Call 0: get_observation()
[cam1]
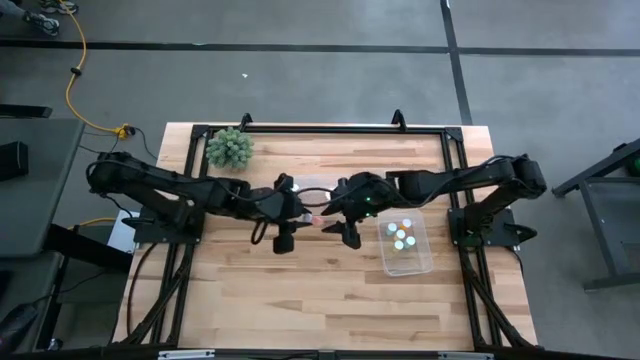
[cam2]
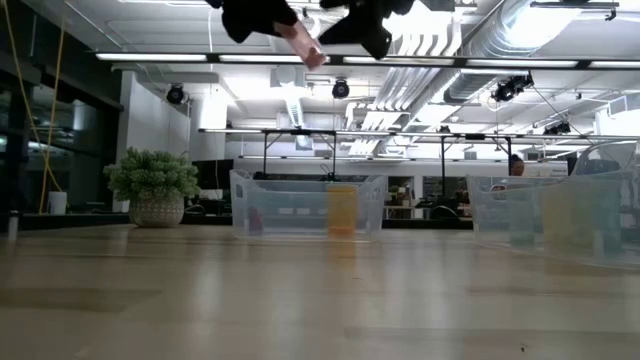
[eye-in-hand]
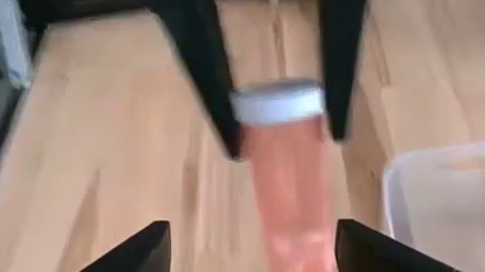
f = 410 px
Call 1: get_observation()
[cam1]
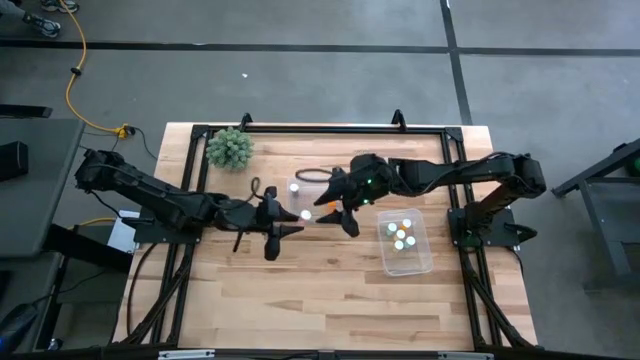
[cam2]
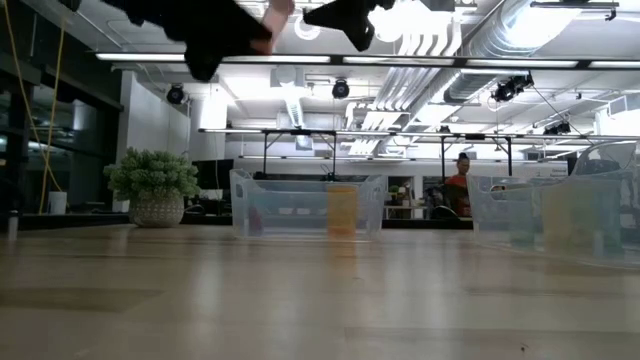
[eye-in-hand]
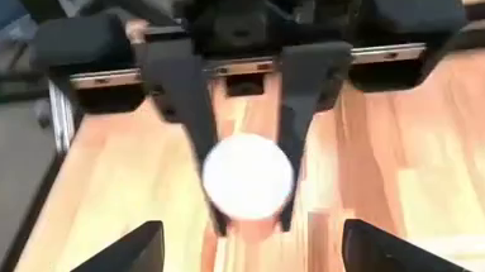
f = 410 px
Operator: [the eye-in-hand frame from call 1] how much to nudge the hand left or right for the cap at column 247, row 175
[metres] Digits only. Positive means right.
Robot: -0.002
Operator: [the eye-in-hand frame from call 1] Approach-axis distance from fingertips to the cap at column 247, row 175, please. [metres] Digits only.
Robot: 0.020
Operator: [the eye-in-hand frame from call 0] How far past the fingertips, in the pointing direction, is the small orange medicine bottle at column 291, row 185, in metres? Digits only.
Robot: 0.013
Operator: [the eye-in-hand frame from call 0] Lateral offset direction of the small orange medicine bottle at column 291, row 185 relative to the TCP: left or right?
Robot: right
